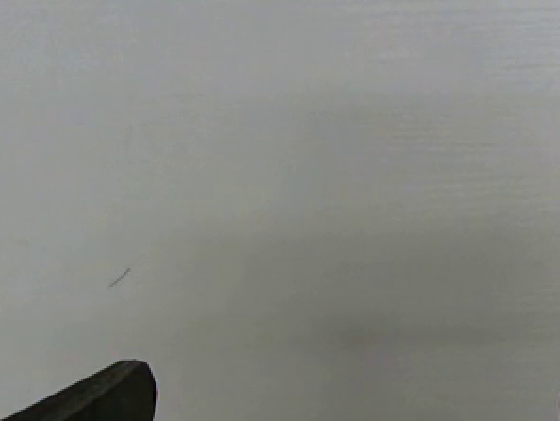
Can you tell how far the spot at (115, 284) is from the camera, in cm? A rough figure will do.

33 cm

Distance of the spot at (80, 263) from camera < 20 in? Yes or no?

Yes

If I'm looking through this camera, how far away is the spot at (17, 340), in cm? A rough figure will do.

35 cm

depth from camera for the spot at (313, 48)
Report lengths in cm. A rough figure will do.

29 cm

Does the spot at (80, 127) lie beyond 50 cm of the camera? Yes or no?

No

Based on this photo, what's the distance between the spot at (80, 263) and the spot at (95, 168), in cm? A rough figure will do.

4 cm

